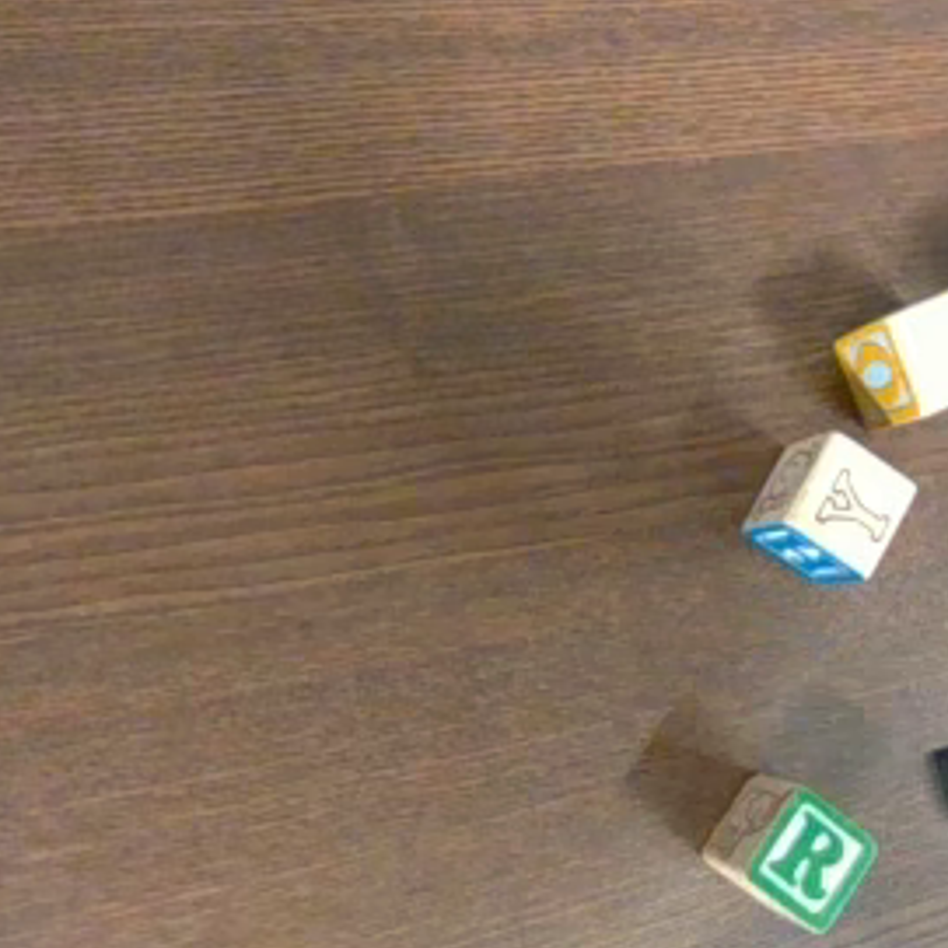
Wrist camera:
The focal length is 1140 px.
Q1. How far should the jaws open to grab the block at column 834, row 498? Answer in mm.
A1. 38 mm

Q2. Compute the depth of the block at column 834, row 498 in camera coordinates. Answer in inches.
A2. 12 in

